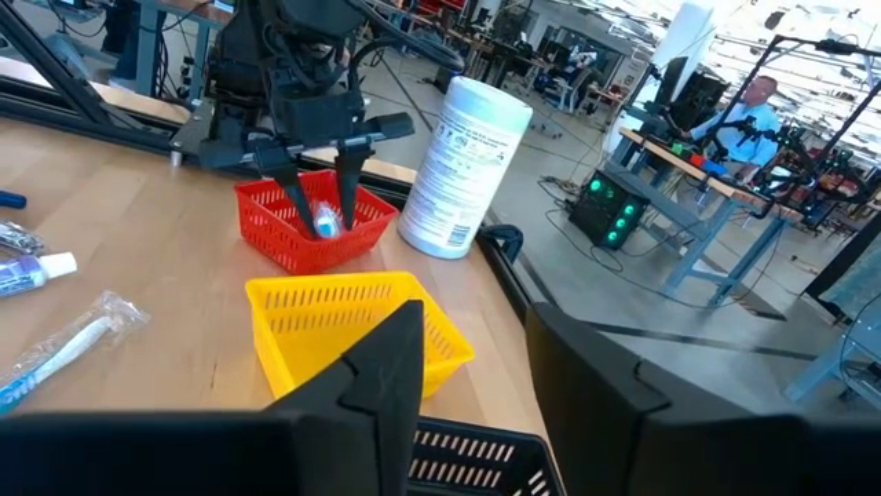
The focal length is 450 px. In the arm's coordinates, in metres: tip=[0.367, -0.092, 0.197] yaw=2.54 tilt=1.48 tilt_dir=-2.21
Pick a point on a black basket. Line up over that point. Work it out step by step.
Black basket: at (472, 459)
Going straight down, the gripper lands: below the picture
Gap right in the picture ≈ 0.082 m
Gap up in the picture ≈ 0.121 m
Picture right, in the arm's axes = (cos(yaw), sin(yaw)) = (cos(2.54), sin(2.54)) = (-0.824, 0.566)
Picture up, in the arm's axes = (-sin(yaw), cos(yaw)) = (-0.566, -0.824)
Move = gap right · picture right + gap up · picture up = 0.082 · (-0.824, 0.566) + 0.121 · (-0.566, -0.824) = (-0.136, -0.053) m
Goal = tip + move = (0.367, -0.092) + (-0.136, -0.053) = (0.231, -0.145) m
Length of the move = √((-0.136)² + (-0.053)²) = 0.146 m
Lined up before the move (within 0.02 m)? 0.146 ≥ 0.02, so no
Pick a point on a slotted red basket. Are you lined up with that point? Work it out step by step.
Slotted red basket: at (277, 234)
Going straight down, the gripper lands: below the picture
Gap right in the picture ≈ -0.116 m
Gap up in the picture ≈ 0.306 m
Picture right, in the arm's axes = (cos(yaw), sin(yaw)) = (cos(2.54), sin(2.54)) = (-0.824, 0.566)
Picture up, in the arm's axes = (-sin(yaw), cos(yaw)) = (-0.566, -0.824)
Move = gap right · picture right + gap up · picture up = -0.116 · (-0.824, 0.566) + 0.306 · (-0.566, -0.824) = (-0.078, -0.318) m
Goal = tip + move = (0.367, -0.092) + (-0.078, -0.318) = (0.289, -0.410) m
Length of the move = √((-0.078)² + (-0.318)²) = 0.327 m
Lined up (within 0.02 m)? 0.327 ≥ 0.02, so no
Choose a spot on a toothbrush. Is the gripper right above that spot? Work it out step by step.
Toothbrush: at (87, 338)
Going straight down, the gripper lands: below the picture
Gap right in the picture ≈ -0.193 m
Gap up in the picture ≈ 0.156 m
Picture right, in the arm's axes = (cos(yaw), sin(yaw)) = (cos(2.54), sin(2.54)) = (-0.824, 0.566)
Picture up, in the arm's axes = (-sin(yaw), cos(yaw)) = (-0.566, -0.824)
Move = gap right · picture right + gap up · picture up = -0.193 · (-0.824, 0.566) + 0.156 · (-0.566, -0.824) = (0.071, -0.238) m
Goal = tip + move = (0.367, -0.092) + (0.071, -0.238) = (0.438, -0.330) m
Length of the move = √(0.071² + (-0.238)²) = 0.248 m
Lined up (within 0.02 m)? 0.248 ≥ 0.02, so no
